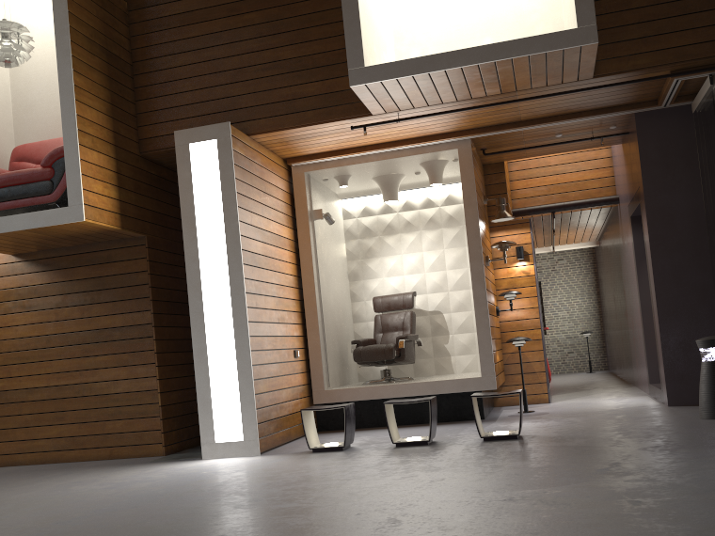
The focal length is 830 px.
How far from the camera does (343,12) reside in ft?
23.4

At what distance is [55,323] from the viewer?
857cm

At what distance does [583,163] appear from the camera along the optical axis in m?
11.8

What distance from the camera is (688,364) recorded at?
27.8ft

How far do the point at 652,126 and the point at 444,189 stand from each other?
2.80 meters

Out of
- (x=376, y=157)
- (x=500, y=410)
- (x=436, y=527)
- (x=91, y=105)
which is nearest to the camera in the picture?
(x=436, y=527)

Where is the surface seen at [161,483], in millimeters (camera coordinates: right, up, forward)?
(-1476, -1624, 6156)

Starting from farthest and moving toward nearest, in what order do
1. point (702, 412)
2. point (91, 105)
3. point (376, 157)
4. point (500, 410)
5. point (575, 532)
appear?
point (500, 410) > point (376, 157) > point (91, 105) > point (702, 412) > point (575, 532)

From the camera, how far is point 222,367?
24.9 feet

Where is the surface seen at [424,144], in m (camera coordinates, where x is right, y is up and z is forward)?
(0.72, 1.32, 9.02)

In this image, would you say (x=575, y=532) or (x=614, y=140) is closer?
(x=575, y=532)

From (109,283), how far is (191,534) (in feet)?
15.7

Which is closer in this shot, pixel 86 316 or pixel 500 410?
pixel 86 316

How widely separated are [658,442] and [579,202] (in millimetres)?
5962

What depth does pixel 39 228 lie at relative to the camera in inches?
292

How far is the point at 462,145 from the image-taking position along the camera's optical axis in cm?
903

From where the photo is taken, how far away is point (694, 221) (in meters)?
8.58

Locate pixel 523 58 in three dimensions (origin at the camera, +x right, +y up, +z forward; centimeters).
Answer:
(133, 168, 683)

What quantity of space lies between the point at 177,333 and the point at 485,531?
5.78m

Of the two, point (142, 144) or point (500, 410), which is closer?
point (142, 144)

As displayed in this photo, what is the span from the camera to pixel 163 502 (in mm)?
5249

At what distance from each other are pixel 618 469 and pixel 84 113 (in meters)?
5.43

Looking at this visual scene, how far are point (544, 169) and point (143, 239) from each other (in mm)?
6033
